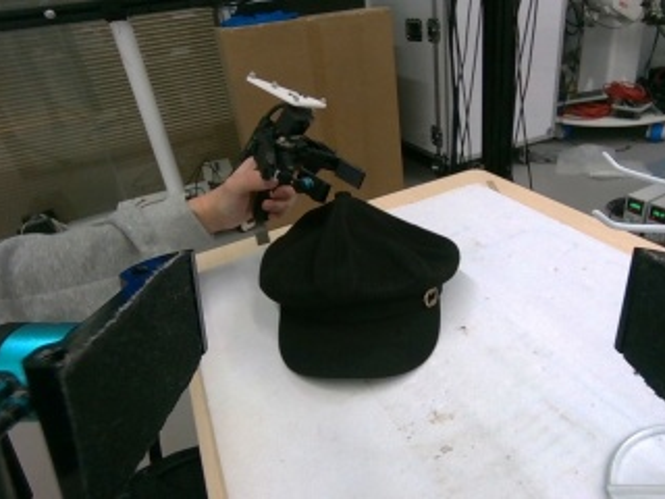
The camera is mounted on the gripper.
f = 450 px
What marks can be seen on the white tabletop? The white tabletop has small brownish stains and scuffs on it.
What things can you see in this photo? There is a black cap on a white table with a light wooden edge, a hand in a grey sleeve holding a black device, dark gripper jaws, a cardboard sheet and some cables.
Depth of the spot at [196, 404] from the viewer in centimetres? 43.5 centimeters
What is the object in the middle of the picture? A black cap with a brim
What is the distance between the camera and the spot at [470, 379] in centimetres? 40.0 centimeters
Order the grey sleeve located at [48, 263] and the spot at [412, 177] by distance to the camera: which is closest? the grey sleeve located at [48, 263]
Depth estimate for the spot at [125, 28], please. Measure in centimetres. 176.0 centimeters
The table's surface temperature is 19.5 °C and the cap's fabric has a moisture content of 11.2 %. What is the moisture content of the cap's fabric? The cap's fabric has a moisture content of 11.2 %.
